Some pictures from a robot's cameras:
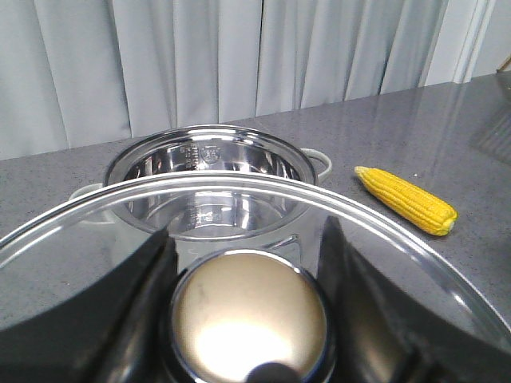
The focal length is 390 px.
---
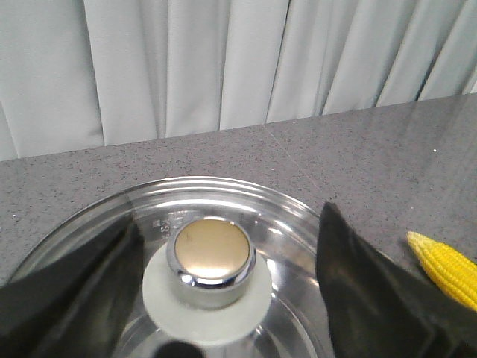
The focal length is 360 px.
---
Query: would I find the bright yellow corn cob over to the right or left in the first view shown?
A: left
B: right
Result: B
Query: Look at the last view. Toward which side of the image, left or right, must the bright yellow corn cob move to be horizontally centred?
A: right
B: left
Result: B
